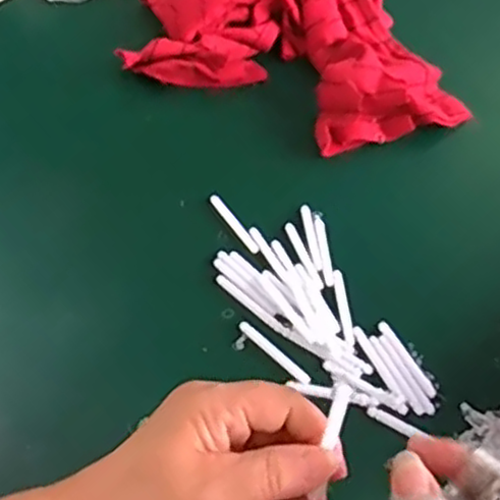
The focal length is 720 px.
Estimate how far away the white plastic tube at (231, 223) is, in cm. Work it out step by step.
Opposite edges: (210, 195), (257, 253)
True span ≈ 5.6 cm
Span in the image = √((257 − 210)² + (253 − 195)²) = 75 px
Depth = focal length × true span / span in the image = 720 × 5.6 / 75 = 53.8 cm
